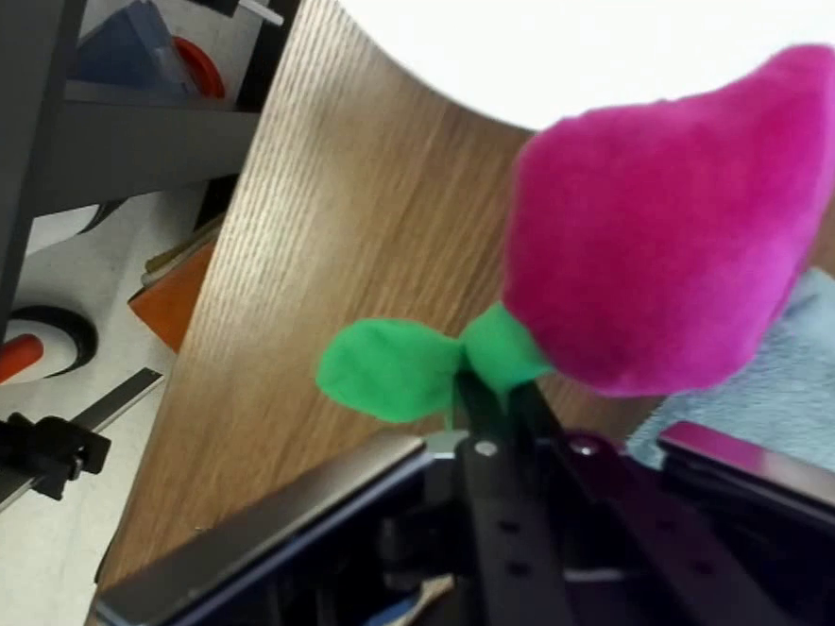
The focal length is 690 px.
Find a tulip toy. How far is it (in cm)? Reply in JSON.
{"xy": [671, 226], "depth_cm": 12.0}
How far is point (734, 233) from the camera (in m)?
0.12
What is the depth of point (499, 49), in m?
0.23
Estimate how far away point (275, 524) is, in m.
0.10
